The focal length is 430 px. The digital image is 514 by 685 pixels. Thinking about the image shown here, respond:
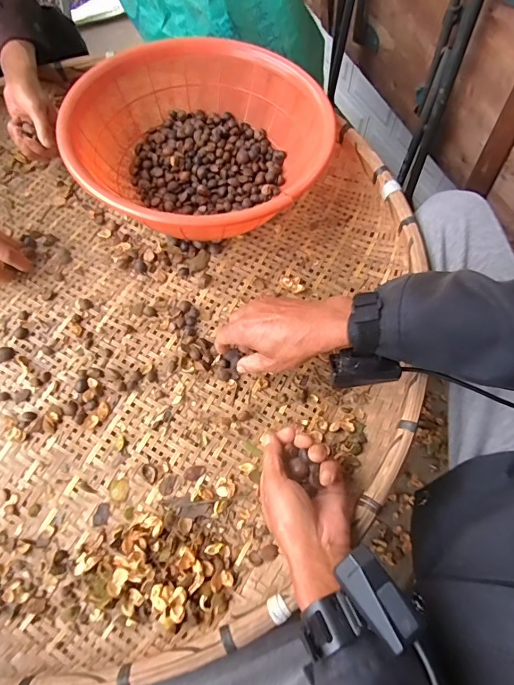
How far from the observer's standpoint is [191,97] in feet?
2.257

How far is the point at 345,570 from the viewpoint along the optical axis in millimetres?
329

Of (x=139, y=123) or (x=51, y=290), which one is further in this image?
(x=139, y=123)

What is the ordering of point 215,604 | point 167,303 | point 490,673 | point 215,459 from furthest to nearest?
point 167,303 > point 215,459 > point 215,604 > point 490,673

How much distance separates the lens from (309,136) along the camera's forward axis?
0.612 m

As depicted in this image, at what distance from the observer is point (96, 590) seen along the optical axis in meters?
0.441

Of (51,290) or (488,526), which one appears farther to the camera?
(51,290)

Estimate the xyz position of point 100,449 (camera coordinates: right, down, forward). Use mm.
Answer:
(-190, 130, 517)

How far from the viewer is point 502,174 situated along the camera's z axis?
2.457ft

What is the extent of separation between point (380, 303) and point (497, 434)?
22.0 cm

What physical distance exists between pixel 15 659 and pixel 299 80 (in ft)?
2.556

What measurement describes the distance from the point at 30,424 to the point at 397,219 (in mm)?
533

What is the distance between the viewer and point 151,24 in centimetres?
74.8

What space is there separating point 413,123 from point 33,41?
737mm

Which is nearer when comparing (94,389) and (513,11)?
(94,389)

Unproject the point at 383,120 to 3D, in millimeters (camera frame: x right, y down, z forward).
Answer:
(344, -603, 1157)

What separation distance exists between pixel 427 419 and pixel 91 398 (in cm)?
73.1

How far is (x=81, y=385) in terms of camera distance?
54.0cm

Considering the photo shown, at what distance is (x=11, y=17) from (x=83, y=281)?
17.67 inches

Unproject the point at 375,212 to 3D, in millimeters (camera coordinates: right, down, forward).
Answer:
(170, -186, 609)

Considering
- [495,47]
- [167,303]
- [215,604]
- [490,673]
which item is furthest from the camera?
[495,47]

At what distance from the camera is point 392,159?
120.4cm

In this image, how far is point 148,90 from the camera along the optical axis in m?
0.665
